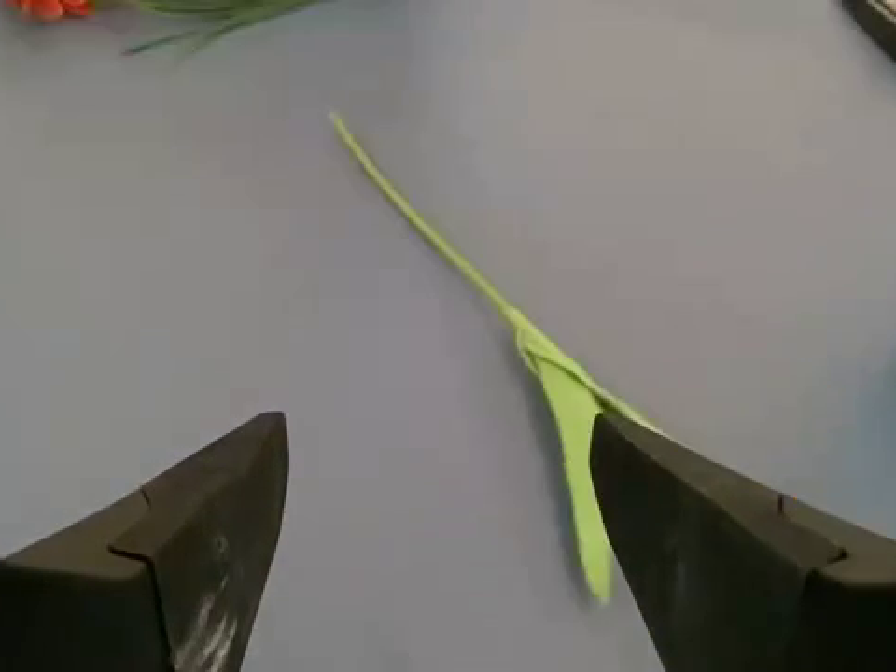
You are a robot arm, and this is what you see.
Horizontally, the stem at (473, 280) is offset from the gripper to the right.
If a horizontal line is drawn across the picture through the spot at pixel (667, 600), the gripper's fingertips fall above it.
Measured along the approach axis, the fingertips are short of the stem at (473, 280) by 7.6 inches.
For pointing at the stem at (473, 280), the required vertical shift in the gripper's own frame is down.
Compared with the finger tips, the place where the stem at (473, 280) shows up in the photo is higher.
